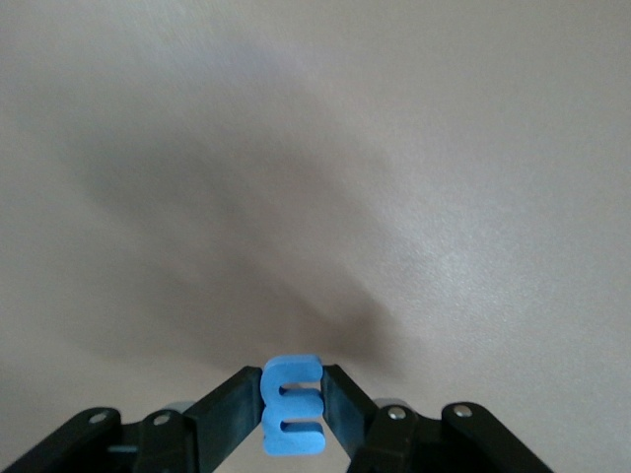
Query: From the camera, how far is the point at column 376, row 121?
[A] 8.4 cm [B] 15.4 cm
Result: B
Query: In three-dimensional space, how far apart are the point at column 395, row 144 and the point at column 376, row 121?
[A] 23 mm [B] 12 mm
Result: B
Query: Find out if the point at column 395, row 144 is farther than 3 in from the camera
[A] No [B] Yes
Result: B
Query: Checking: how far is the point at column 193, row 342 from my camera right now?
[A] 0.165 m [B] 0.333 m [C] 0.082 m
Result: A
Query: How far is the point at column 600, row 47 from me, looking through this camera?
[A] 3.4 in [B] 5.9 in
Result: B
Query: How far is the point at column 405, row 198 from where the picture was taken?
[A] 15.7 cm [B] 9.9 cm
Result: A
